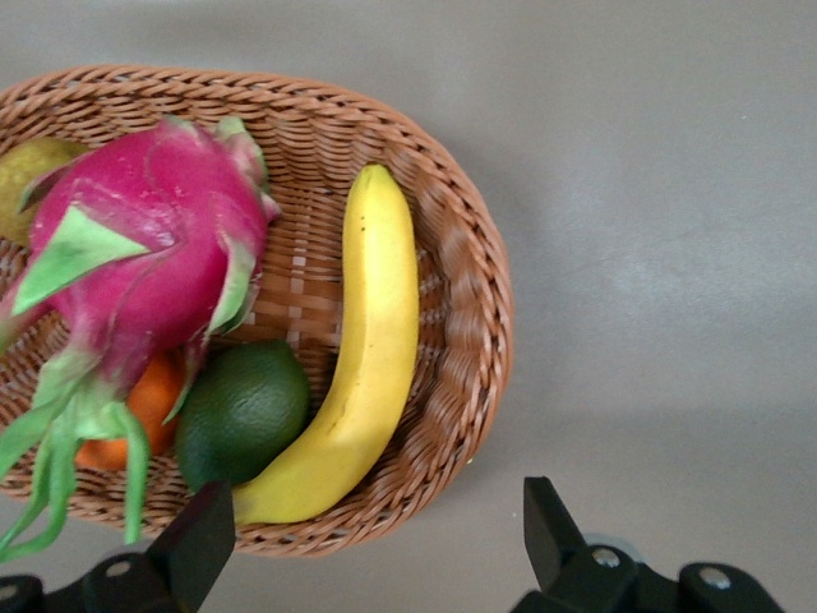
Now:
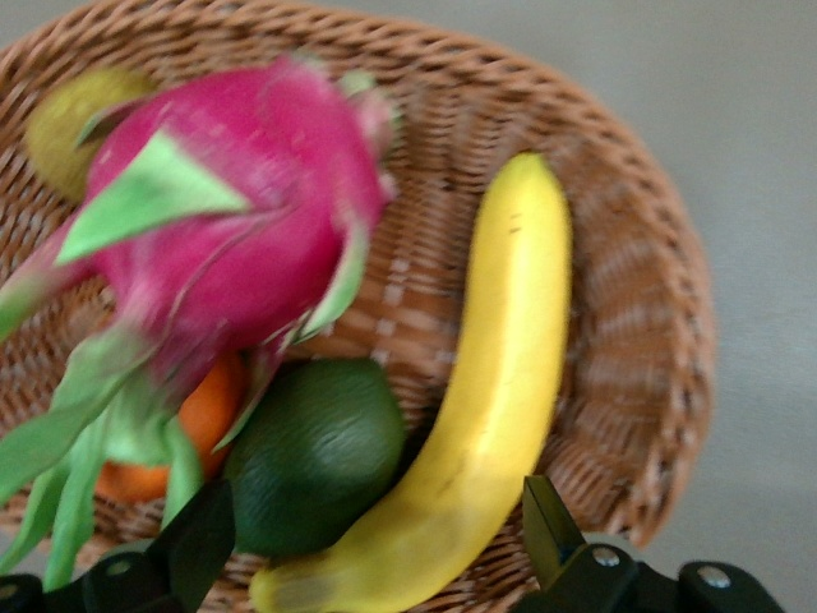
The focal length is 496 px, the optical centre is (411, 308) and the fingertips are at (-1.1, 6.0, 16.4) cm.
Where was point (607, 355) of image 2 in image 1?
[457, 313]
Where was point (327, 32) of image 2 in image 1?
[199, 90]
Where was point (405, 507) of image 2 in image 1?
[304, 446]
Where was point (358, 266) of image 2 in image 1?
[242, 276]
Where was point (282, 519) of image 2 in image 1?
[216, 464]
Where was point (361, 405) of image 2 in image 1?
[265, 376]
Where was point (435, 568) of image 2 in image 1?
[328, 486]
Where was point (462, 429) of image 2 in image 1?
[344, 384]
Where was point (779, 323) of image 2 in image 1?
[604, 267]
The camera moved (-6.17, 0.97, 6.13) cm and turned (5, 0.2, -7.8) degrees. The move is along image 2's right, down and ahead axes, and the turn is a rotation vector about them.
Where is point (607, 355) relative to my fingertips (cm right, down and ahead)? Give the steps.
In image 1: (457, 313)
Lens distortion: small
Corrected for the turn = (457, 313) rotated by (-5, -0.2, 7.8) degrees = (451, 362)
Shift in x = 451 - 607 = -156 px
Pixels from centre = 451 - 411 = 40 px
Depth = (focal length * move right - pixels from centre * move ahead) / shift = (496 * (-6.17) - 40 * 6.13) / (-156) = (-3060.32 - 245.2) / (-156) = -3305.52 / (-156) = 21.2 cm
Right of the camera = (x - centre x) * depth / focal length = (607 - 411) * 21.2 / 496 = 8.4 cm
Down from the camera = (y - centre y) * depth / focal length = (355 - 308) * 21.2 / 496 = 2.0 cm
Offset = (right, down, depth) - fingertips = (8.4, 2.0, 21.2) - (-1.1, 6.0, 16.4) = (9.5, -4.0, 4.8) cm
Between the fingers? no
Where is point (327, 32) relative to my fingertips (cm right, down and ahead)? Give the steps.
In image 1: (199, 90)
Lens distortion: small
Corrected for the turn = (199, 90) rotated by (-5, -0.2, 7.8) degrees = (232, 114)
Shift in x = 232 - 327 = -95 px
Pixels from centre = 232 - 411 = -179 px
Depth = (focal length * move right - pixels from centre * move ahead) / shift = (496 * (-6.17) - (-179) * 6.13) / (-95) = (-3060.32 - (-1097.27)) / (-95) = -1963.05 / (-95) = 20.7 cm
Right of the camera = (x - centre x) * depth / focal length = (327 - 411) * 20.7 / 496 = -3.5 cm
Down from the camera = (y - centre y) * depth / focal length = (32 - 308) * 20.7 / 496 = -11.5 cm
Offset = (right, down, depth) - fingertips = (-3.5, -11.5, 20.7) - (-1.1, 6.0, 16.4) = (-2.4, -17.5, 4.3) cm
Between the fingers? no
